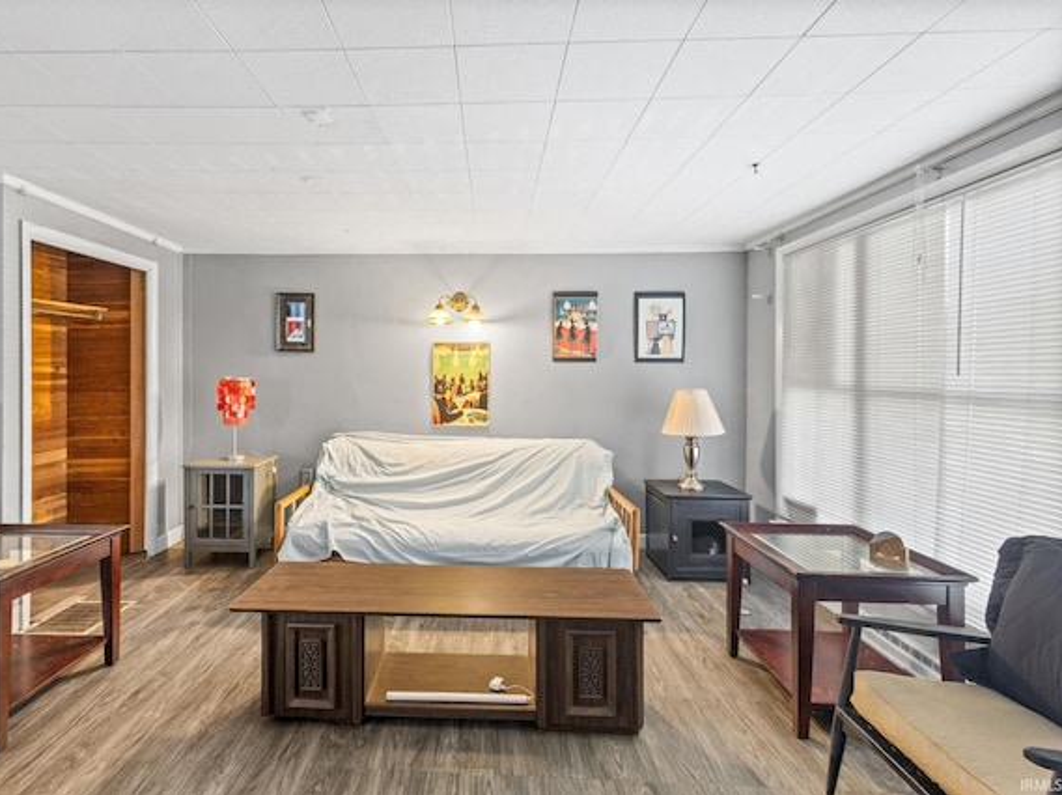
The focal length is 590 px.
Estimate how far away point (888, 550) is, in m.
2.47
